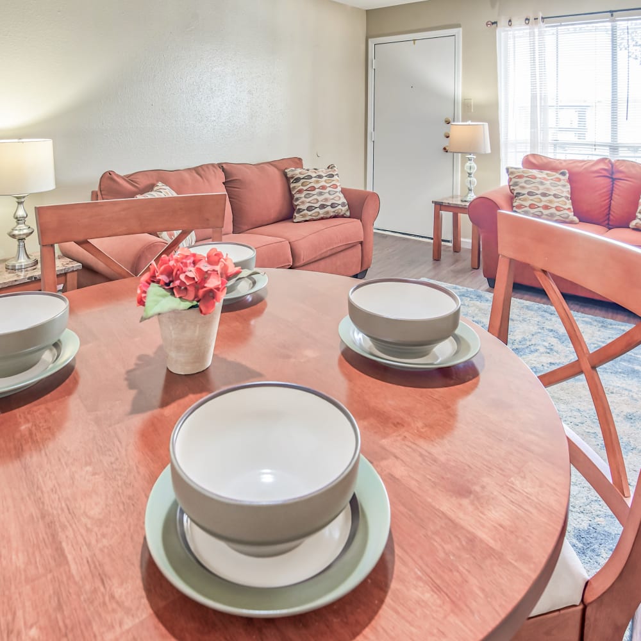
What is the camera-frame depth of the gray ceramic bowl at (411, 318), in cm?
92.3
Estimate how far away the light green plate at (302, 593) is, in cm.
47.6
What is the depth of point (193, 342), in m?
0.866
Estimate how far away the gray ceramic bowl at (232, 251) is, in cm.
135.4
